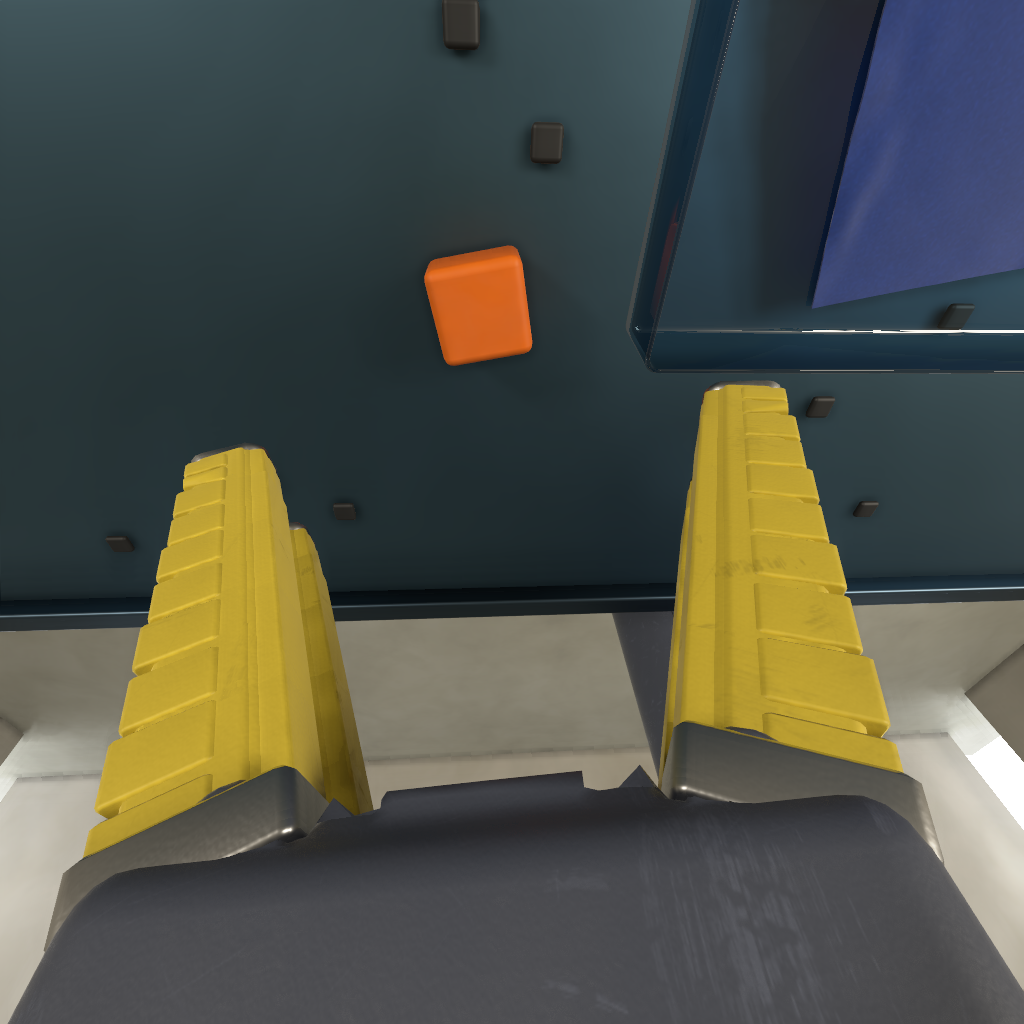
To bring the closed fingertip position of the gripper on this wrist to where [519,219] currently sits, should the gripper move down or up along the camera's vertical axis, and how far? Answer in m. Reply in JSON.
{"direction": "up", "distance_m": 0.166}

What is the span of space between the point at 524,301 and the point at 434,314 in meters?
0.055

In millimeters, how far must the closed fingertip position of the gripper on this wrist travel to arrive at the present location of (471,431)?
236

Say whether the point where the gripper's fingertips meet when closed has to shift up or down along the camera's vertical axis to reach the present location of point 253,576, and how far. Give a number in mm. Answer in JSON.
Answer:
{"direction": "down", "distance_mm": 24}

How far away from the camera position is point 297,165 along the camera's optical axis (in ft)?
0.861

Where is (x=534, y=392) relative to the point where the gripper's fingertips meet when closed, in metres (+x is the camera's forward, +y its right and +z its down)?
(0.211, 0.024, -0.079)

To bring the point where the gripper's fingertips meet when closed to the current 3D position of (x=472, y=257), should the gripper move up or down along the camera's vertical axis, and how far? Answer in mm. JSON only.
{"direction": "up", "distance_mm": 139}

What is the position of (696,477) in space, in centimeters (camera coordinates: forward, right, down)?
(9.9, 3.9, -0.7)

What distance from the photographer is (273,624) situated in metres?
0.080

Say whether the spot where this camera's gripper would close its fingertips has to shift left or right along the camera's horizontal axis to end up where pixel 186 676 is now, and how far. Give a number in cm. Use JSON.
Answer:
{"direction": "left", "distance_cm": 4.4}

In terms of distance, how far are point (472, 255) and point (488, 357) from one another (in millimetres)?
59

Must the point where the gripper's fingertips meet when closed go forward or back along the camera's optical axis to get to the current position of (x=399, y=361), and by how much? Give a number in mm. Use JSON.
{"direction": "forward", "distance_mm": 190}

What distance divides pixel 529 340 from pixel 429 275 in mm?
70

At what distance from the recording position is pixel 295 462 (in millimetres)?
384

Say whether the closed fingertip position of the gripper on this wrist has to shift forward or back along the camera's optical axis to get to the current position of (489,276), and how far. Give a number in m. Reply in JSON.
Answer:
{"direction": "forward", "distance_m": 0.123}

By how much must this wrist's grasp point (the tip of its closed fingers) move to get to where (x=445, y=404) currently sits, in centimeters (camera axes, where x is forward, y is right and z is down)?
(21.3, -4.4, -7.0)

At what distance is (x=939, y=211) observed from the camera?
0.275m

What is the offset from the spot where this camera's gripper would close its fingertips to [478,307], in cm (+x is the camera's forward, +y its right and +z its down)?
(13.4, -1.4, -11.0)

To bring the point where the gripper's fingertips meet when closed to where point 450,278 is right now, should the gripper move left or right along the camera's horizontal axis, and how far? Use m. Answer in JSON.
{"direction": "left", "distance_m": 0.029}

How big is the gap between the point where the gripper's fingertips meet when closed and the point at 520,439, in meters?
0.241
